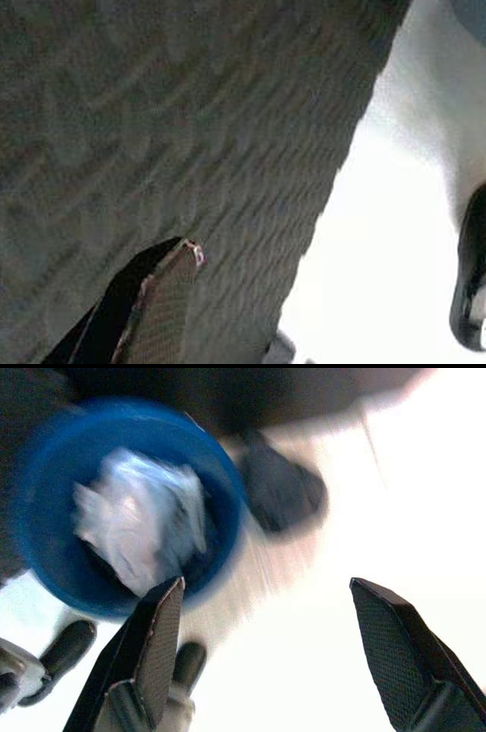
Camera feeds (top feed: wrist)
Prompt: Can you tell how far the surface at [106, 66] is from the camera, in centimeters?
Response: roughly 16.5 cm

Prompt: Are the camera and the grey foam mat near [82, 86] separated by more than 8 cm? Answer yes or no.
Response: yes

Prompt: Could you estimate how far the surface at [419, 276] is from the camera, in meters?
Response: roughly 0.612 m

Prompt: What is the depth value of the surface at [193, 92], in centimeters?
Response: roughly 20.6 cm

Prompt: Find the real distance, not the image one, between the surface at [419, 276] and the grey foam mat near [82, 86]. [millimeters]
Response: roughly 523 mm

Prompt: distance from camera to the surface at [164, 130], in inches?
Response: roughly 7.9 in

